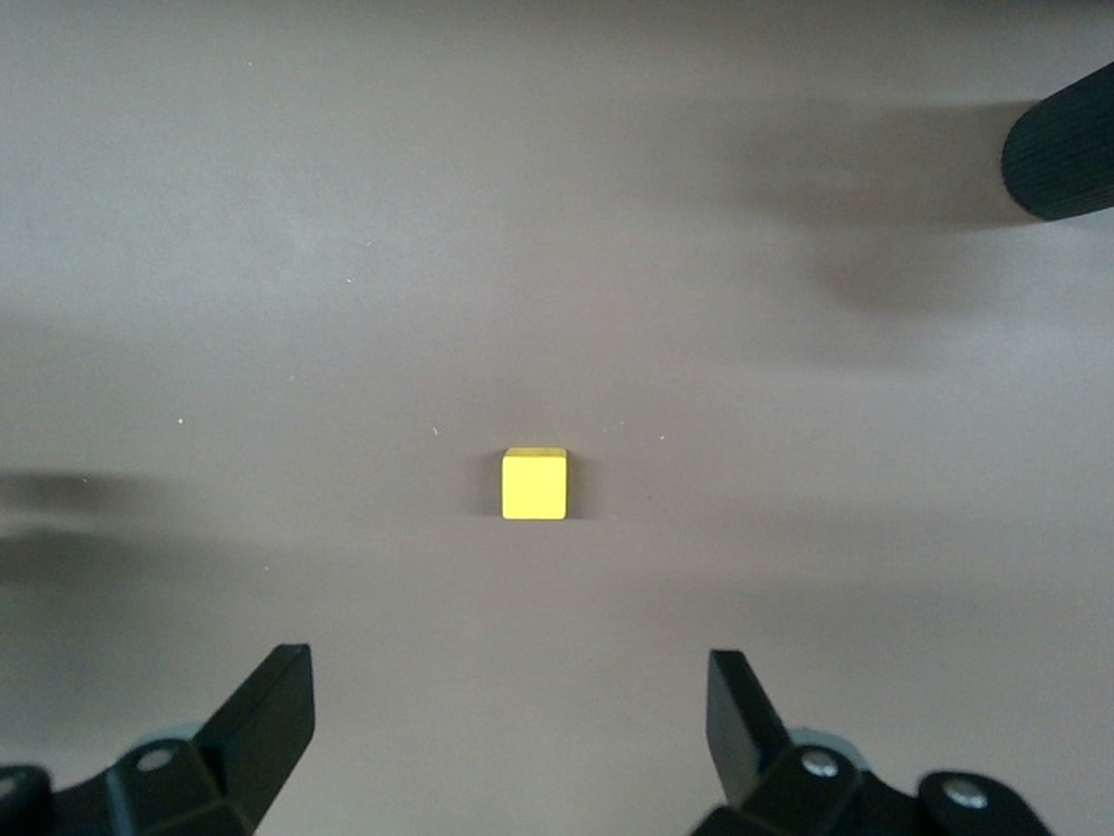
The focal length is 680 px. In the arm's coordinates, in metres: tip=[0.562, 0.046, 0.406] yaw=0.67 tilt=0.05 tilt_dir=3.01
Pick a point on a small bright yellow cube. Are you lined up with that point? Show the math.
Small bright yellow cube: pixel (535, 471)
Spot straight below the gripper: (558, 458)
Gap right in the picture ≈ -0.018 m
Gap up in the picture ≈ -0.010 m
Picture right, in the arm's axes = (cos(yaw), sin(yaw)) = (cos(0.67), sin(0.67)) = (0.784, 0.621)
Picture up, in the arm's axes = (-sin(yaw), cos(yaw)) = (-0.621, 0.784)
Move = gap right × picture right + gap up × picture up = -0.018 × (0.784, 0.621) + (-0.010) × (-0.621, 0.784) = (-0.008, -0.019) m
Goal = tip + move = (0.562, 0.046) + (-0.008, -0.019) = (0.554, 0.027) m
Length of the move = √((-0.008)² + (-0.019)²) = 0.021 m
Lined up (within 0.02 m)? 0.021 ≥ 0.02, so no
